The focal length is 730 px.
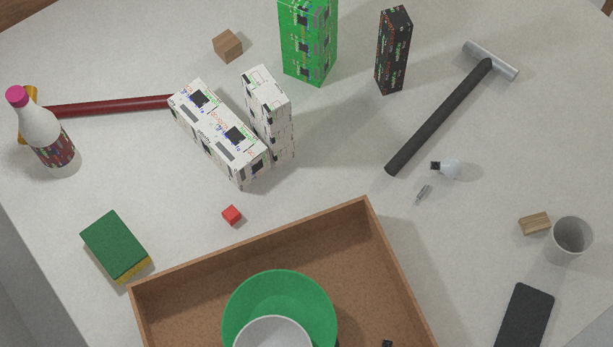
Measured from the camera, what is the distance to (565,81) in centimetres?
133.9

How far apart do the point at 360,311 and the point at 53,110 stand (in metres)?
0.650

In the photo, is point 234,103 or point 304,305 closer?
point 304,305

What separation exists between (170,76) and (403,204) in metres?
0.495

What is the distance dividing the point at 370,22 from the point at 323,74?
16.6cm

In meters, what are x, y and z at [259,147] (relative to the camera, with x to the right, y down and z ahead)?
(-0.077, -0.043, 1.210)

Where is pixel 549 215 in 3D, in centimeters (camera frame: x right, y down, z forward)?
(40.9, 7.0, 122.6)

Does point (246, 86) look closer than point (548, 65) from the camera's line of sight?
Yes

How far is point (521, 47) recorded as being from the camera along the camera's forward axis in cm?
137.4

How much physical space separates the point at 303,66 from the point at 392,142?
210 millimetres

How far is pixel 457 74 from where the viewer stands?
1351 millimetres

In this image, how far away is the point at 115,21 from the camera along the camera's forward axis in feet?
4.666

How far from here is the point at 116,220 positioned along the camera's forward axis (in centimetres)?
120.0

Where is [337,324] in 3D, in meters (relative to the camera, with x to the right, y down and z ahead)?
(0.049, 0.238, 1.151)

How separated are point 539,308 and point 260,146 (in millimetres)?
517

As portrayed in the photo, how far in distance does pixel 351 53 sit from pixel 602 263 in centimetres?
57.7

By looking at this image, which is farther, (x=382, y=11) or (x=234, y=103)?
(x=234, y=103)

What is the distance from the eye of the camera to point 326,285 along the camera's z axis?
117.9cm

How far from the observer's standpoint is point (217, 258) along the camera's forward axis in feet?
3.754

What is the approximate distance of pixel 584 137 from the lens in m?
1.288

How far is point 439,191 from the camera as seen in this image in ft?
4.098
